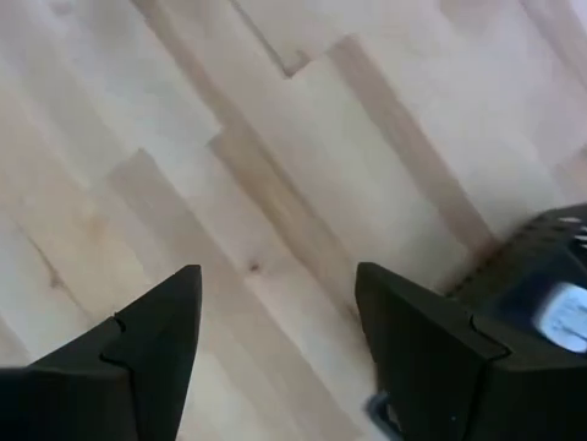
Where, right or left, would the white plug block seen at column 570, row 320 be in a top-bottom flipped copy of the picture?
[A] left [B] right
=> [B] right
Splitting the photo into two halves along a vertical line through the gripper, is the white plug block seen at column 570, row 320 missing from the right or left part?
[A] right [B] left
=> [B] left
